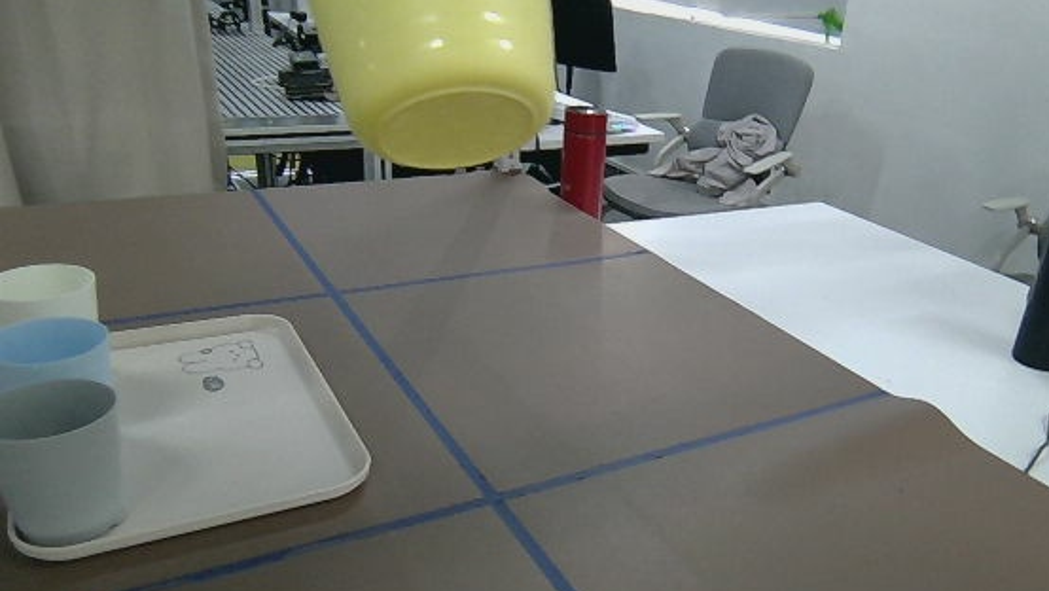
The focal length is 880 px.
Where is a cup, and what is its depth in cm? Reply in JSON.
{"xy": [61, 442], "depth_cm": 49.7}
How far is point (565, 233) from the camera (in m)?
1.15
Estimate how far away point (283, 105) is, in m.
1.89
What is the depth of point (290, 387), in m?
0.73
